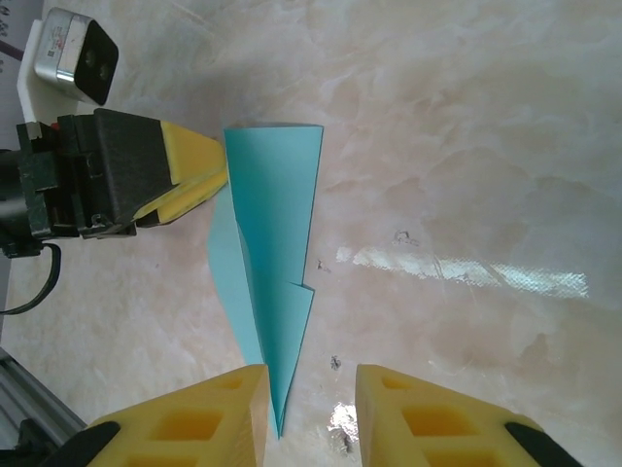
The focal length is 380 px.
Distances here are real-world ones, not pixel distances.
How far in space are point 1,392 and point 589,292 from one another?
698 millimetres

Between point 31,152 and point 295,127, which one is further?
point 295,127

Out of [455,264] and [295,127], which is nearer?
[455,264]

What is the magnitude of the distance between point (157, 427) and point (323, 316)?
15.9 cm

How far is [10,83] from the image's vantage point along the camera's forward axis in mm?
598

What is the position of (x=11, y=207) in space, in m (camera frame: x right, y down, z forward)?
(-0.157, -0.016, 0.198)

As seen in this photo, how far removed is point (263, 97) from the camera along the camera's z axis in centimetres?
27.0

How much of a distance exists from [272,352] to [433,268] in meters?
0.12

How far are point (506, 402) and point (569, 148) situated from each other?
4.26 inches

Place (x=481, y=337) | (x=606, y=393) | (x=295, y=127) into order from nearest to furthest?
(x=606, y=393) → (x=481, y=337) → (x=295, y=127)

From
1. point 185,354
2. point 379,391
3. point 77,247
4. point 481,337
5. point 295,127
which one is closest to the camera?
point 379,391

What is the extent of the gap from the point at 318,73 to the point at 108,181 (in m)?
0.14

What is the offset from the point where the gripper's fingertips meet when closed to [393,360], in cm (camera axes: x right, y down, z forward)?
(4.0, 2.6, 9.8)

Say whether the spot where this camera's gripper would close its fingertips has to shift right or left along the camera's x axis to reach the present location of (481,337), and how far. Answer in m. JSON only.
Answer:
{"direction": "right", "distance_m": 0.074}

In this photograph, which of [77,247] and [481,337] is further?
[77,247]

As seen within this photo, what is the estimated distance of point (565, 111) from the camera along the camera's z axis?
157 mm

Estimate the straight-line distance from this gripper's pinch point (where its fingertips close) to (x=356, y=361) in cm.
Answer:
11.7

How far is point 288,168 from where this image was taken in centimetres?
24.9

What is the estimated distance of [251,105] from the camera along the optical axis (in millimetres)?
277

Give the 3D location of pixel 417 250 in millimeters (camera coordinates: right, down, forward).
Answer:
(53, 6, 190)

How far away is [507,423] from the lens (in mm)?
63

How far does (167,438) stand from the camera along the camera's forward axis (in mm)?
68

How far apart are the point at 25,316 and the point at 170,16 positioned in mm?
443

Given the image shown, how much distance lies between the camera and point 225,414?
0.220ft

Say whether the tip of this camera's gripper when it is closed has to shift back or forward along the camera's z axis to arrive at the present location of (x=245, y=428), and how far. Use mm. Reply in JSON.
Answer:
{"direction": "back", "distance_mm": 28}

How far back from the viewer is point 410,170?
19.7cm

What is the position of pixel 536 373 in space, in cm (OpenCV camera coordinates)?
(9.1, 5.5, 15.3)
